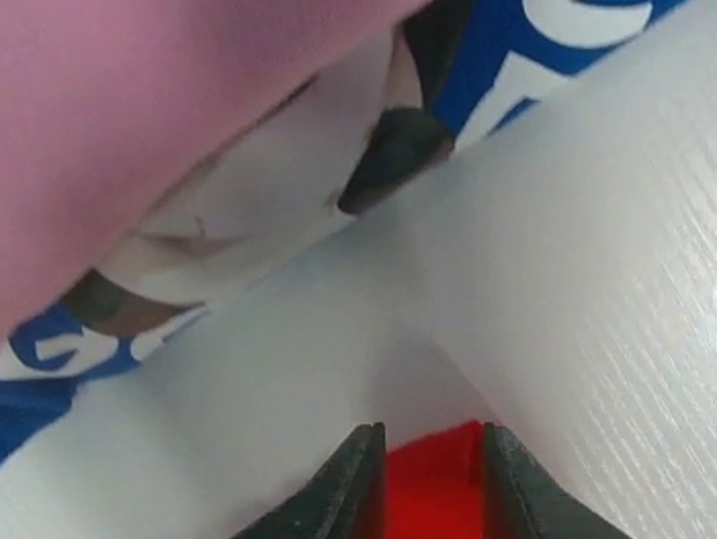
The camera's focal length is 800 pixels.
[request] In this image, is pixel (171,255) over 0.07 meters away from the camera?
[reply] yes
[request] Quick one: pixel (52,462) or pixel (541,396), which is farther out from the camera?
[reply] Pixel (52,462) is more distant.
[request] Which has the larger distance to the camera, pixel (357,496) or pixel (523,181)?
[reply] Pixel (523,181) is more distant.
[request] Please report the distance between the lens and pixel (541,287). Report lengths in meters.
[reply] It's about 0.184 meters away.
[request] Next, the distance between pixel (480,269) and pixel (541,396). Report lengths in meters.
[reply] Around 0.034 meters, point to point.
